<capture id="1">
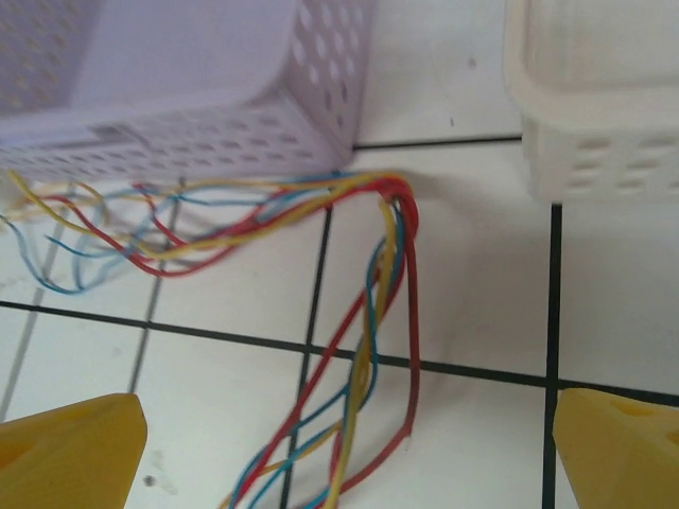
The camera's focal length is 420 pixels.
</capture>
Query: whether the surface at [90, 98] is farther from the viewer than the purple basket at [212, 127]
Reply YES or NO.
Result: YES
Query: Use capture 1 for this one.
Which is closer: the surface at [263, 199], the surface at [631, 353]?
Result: the surface at [631, 353]
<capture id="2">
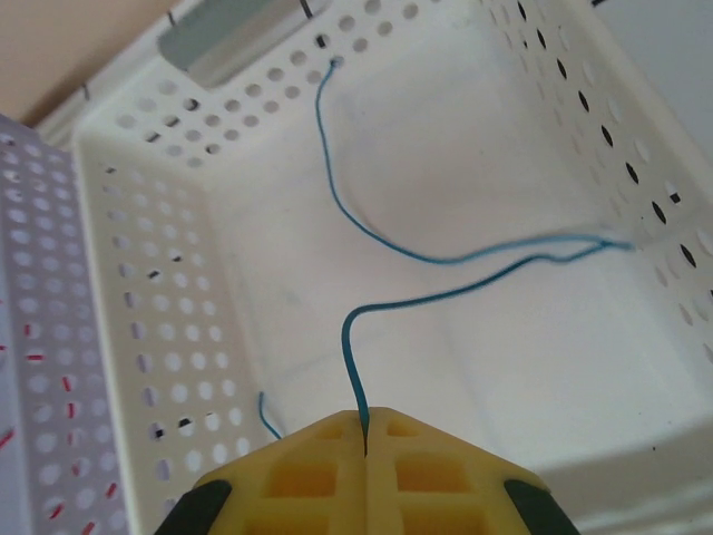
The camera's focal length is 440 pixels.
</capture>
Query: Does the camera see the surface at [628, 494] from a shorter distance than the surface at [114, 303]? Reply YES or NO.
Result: YES
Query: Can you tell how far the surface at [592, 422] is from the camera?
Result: 0.173 m
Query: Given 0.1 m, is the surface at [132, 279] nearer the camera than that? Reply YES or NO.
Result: NO
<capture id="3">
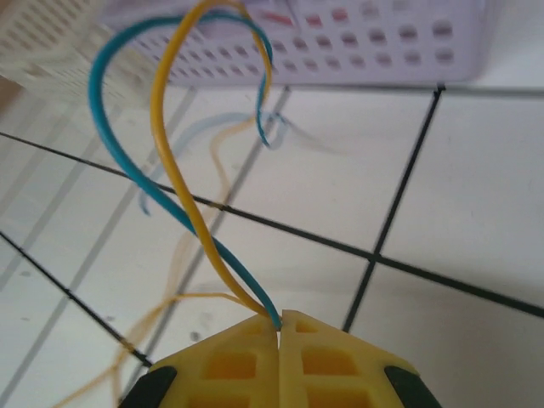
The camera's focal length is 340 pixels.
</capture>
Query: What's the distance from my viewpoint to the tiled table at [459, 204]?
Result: 0.150 m
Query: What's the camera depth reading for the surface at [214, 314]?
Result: 0.183 m
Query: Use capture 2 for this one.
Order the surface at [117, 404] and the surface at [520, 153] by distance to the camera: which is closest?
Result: the surface at [117, 404]
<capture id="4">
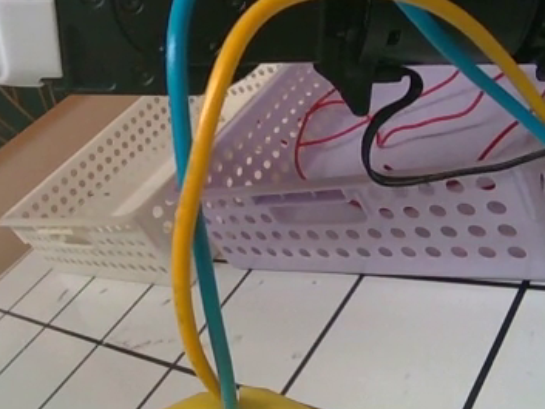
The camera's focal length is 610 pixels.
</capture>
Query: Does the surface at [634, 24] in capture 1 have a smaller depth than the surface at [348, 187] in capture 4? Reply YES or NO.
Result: YES
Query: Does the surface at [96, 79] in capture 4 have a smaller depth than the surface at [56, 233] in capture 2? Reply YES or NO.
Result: YES
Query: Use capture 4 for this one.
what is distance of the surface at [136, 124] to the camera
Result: 0.722 m
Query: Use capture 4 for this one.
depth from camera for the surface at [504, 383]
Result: 0.280 m
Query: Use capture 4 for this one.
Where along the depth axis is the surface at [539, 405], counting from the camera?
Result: 0.264 m
